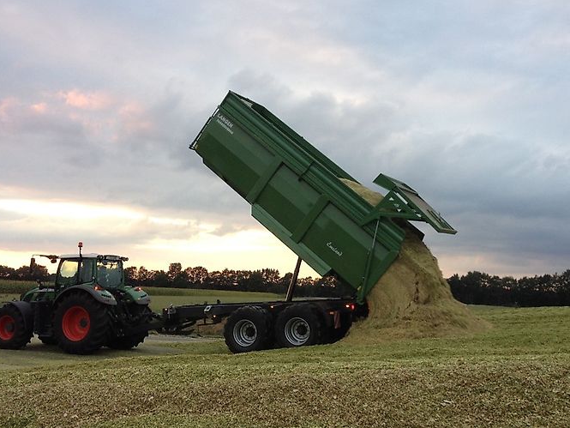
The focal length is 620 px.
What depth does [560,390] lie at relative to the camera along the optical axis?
17.0ft

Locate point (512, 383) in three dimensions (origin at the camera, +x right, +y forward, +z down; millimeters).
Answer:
(1979, 5315, 1478)

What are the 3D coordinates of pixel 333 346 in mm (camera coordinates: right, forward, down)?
(700, 8952, 1937)

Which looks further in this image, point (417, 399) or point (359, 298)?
point (359, 298)

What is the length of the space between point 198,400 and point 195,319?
18.5 ft

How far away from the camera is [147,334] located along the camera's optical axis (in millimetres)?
12753

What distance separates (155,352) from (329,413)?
24.9ft

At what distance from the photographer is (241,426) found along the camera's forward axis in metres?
5.09

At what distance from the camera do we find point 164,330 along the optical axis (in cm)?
1141

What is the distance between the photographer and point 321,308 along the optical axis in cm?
970

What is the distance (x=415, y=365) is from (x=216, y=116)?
6.00 meters

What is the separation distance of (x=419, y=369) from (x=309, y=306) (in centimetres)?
397

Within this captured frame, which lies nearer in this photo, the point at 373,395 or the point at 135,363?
the point at 373,395

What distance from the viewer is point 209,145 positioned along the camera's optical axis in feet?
34.5

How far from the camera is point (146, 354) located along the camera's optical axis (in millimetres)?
11650

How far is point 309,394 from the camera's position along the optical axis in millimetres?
5386

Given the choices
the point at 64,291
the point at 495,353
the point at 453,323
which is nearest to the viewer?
the point at 495,353

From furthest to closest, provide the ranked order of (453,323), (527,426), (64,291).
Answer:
1. (64,291)
2. (453,323)
3. (527,426)

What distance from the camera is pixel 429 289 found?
31.2ft

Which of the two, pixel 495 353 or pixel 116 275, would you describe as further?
pixel 116 275

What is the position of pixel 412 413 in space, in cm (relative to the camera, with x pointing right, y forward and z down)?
(104, 500, 163)

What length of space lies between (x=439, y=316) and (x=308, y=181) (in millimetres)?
2915

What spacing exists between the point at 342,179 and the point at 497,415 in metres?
6.39
